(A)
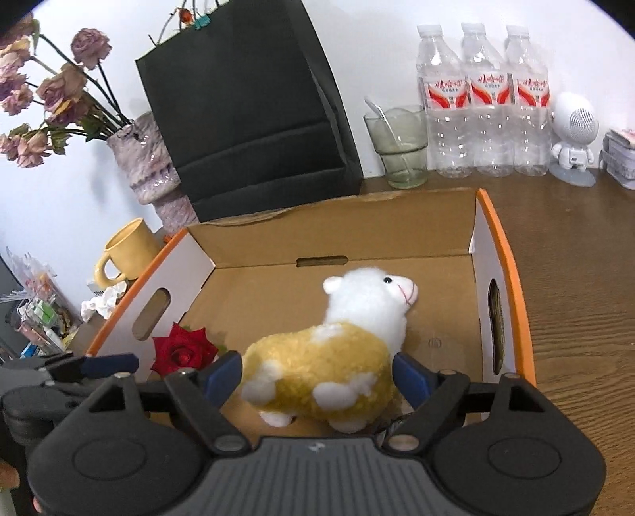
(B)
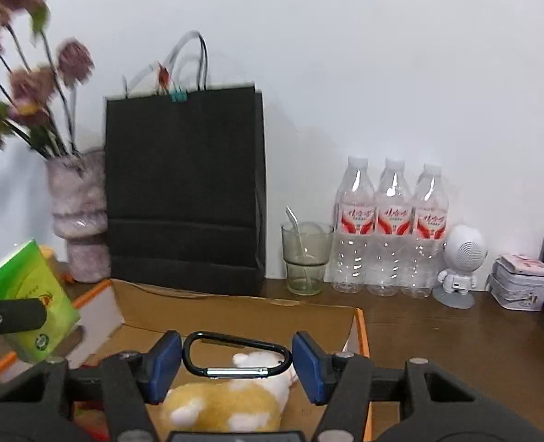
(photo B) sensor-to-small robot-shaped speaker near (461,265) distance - 0.507 metres
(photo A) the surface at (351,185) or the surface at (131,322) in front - The surface at (131,322)
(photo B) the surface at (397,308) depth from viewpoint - 0.517 metres
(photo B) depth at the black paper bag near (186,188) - 0.492 metres
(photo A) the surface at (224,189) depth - 0.407 metres
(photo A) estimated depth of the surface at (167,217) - 0.480 metres
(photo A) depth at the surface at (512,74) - 0.244 metres
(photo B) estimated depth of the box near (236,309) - 0.398 metres
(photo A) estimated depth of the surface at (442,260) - 0.262 metres
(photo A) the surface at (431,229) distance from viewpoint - 0.250 metres
